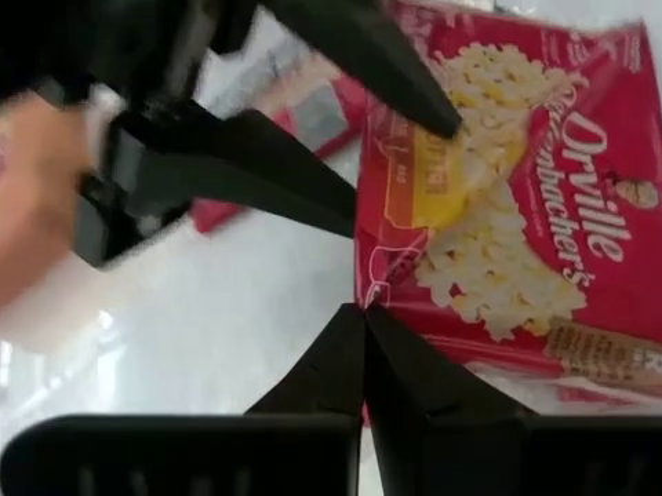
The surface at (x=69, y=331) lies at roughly 12.8 inches from the camera.
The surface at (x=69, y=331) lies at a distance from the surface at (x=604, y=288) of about 13.3 inches.
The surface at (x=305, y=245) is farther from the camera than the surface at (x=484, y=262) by 4.3 inches.
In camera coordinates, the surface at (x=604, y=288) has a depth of 5.2 inches.
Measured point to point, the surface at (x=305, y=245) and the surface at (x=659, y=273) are 6.0 inches apart.
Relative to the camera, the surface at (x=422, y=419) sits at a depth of 2.4 inches.
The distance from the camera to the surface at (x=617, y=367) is 4.8 inches.
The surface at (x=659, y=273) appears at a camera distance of 5.4 inches.
